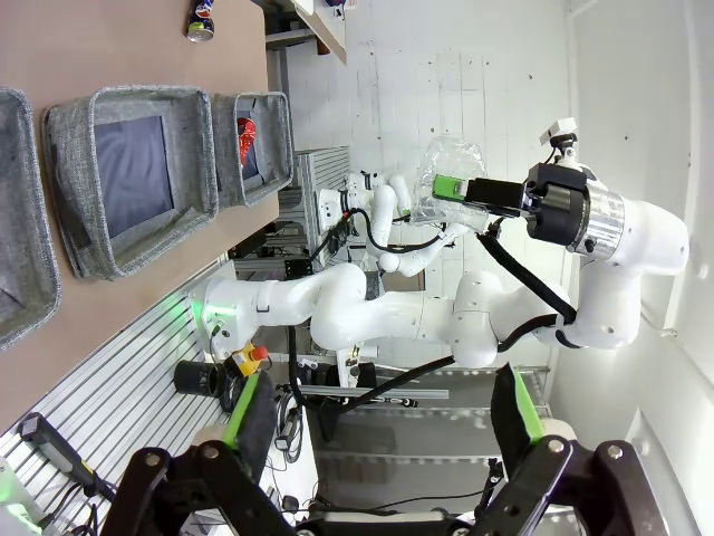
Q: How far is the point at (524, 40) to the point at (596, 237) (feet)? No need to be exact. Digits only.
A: 12
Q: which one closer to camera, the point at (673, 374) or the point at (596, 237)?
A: point at (596, 237)
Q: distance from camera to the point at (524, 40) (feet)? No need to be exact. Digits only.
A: 10
